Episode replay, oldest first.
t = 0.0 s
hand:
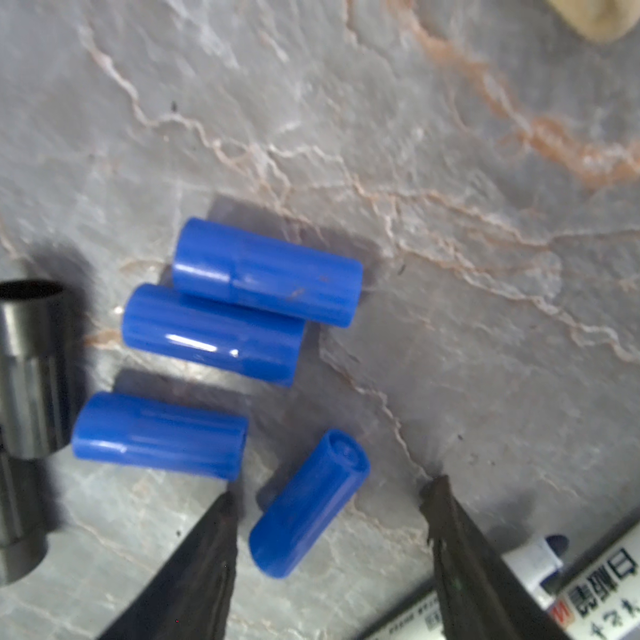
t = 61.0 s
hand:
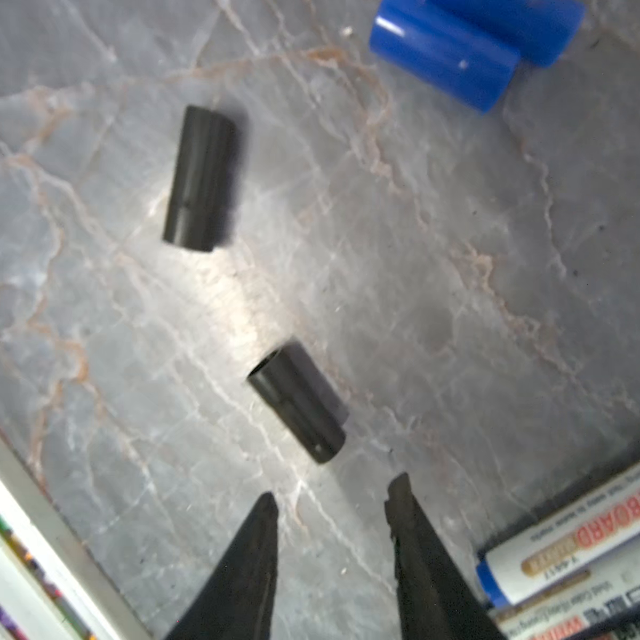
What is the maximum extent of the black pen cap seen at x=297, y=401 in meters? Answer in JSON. {"estimate_m": 0.036}
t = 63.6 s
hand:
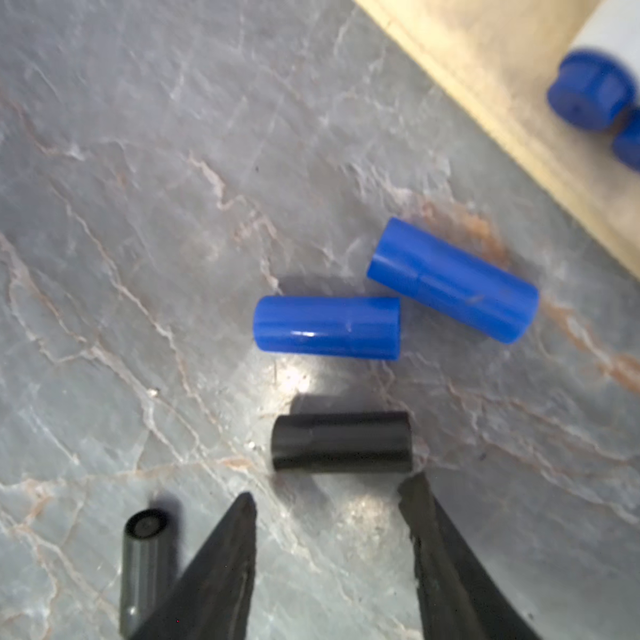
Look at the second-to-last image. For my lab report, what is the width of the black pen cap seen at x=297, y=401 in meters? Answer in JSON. {"estimate_m": 0.013}
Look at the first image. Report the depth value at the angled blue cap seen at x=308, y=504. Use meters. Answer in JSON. {"estimate_m": 0.084}
